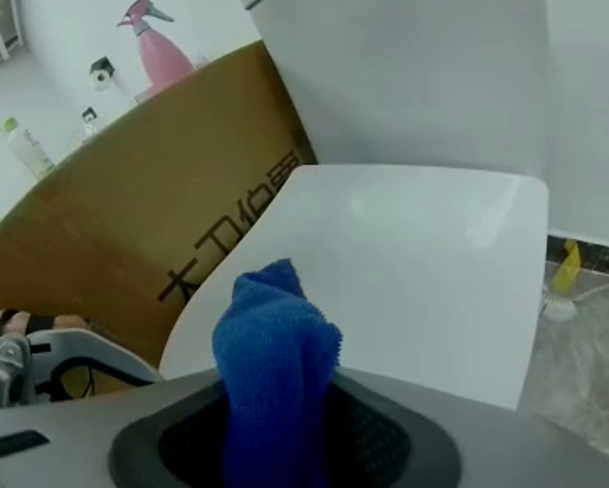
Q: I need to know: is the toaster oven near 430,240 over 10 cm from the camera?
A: I'd need a view that shows the toaster oven, and this one doesn't.
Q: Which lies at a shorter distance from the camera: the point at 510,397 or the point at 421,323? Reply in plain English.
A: The nearer one is the point at 510,397.
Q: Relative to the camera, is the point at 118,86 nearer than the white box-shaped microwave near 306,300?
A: I'd need a view that shows the white box-shaped microwave, and this one doesn't.
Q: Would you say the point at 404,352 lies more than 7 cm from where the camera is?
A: Yes
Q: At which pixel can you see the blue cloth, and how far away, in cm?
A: 271,369, 7.4 cm
